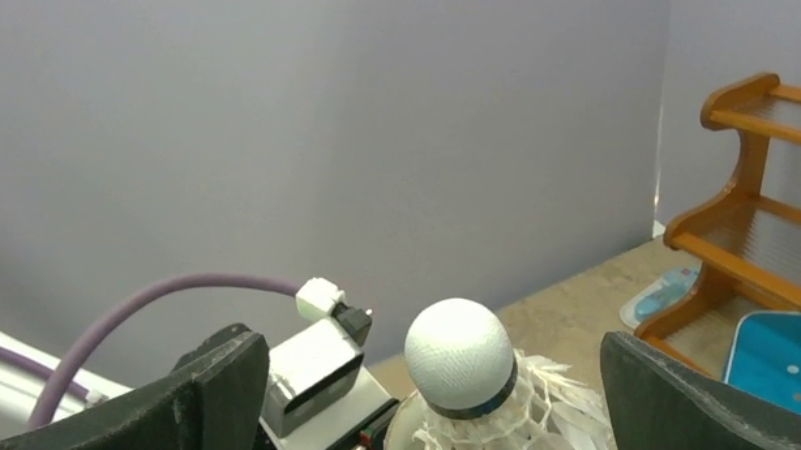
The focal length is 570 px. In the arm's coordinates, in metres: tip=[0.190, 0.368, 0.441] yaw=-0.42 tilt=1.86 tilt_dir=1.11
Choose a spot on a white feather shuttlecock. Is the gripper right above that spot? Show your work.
White feather shuttlecock: pixel (515, 435)
Spot straight below the gripper: (433, 342)
Error right in the image ≈ 0.018 m
Error up in the image ≈ -0.008 m
Image right, in the arm's axes = (cos(yaw), sin(yaw)) = (cos(-0.42), sin(-0.42)) = (0.913, -0.408)
Image up, in the arm's axes = (-sin(yaw), cos(yaw)) = (0.408, 0.913)
Move = error right × image right + error up × image up = 0.018 × (0.913, -0.408) + (-0.008) × (0.408, 0.913) = (0.013, -0.015) m
Target = tip + move = (0.190, 0.368) + (0.013, -0.015) = (0.203, 0.353) m
Length of the move = √(0.013² + (-0.015)²) = 0.01985 m
Lined up (within 0.02 m)? 0.01985 < 0.02, so yes
